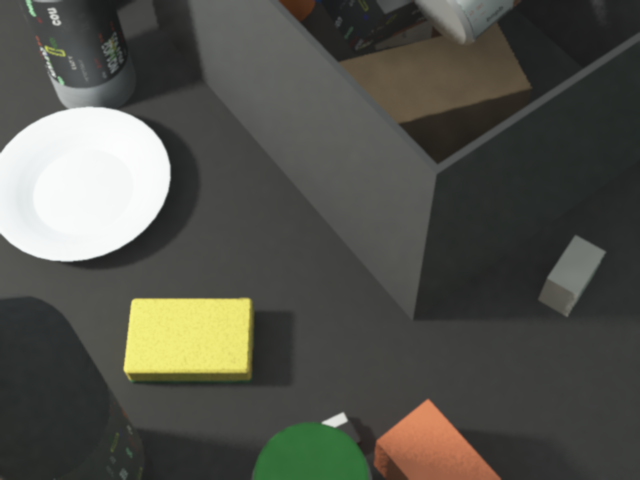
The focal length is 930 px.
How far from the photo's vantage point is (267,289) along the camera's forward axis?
2.577 feet

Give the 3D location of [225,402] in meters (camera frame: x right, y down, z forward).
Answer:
(-0.075, 0.128, 0.738)

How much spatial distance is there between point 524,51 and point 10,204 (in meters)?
0.50

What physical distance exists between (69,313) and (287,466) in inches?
10.83

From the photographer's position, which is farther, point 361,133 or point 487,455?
point 487,455

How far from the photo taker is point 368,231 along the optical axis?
0.74 meters

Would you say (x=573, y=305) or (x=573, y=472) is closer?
(x=573, y=472)

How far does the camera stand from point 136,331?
0.74 metres

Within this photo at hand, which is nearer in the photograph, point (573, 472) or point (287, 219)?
point (573, 472)

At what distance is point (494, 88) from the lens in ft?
2.48

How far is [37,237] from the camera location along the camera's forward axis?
2.625 ft

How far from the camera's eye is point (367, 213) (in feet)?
2.36

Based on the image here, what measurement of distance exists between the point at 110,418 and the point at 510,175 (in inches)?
12.53

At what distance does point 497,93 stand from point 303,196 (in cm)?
19.2

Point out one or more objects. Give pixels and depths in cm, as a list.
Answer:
- sponge [190,341]: 73.5 cm

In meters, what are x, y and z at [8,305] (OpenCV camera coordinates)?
(-0.161, 0.034, 0.483)

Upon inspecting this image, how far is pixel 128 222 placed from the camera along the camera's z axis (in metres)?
0.81

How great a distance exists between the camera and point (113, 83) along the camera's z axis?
85.3 cm
